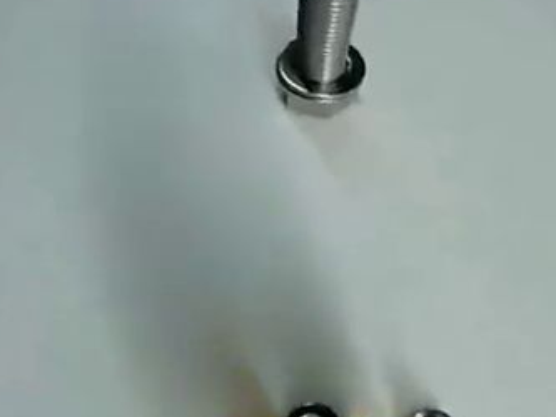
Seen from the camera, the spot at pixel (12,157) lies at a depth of 6 inches.
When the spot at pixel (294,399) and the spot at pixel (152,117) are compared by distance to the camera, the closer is the spot at pixel (294,399).
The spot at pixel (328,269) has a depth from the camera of 5 inches.
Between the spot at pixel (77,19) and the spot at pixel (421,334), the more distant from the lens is the spot at pixel (77,19).
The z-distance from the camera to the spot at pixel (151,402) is 4 inches.
